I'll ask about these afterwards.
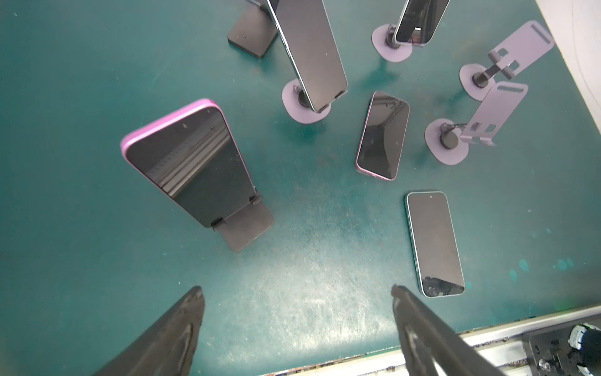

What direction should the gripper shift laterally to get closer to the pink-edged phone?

Left.

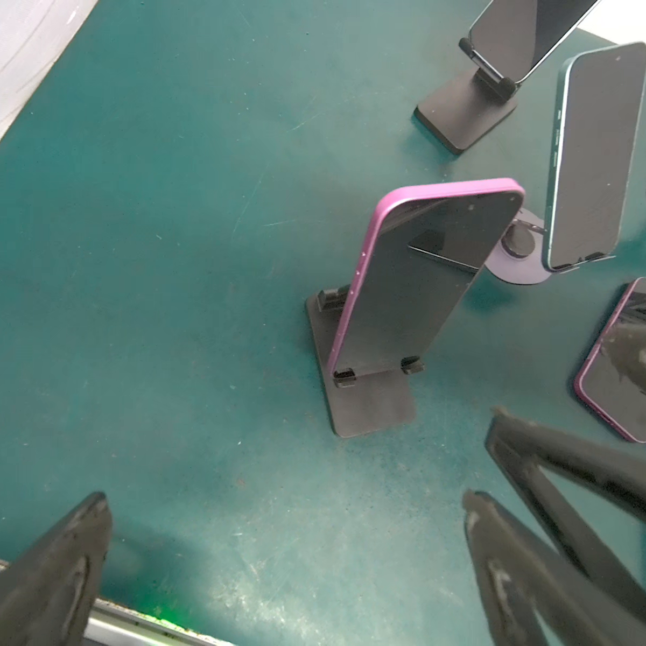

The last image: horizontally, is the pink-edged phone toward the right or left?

Right.

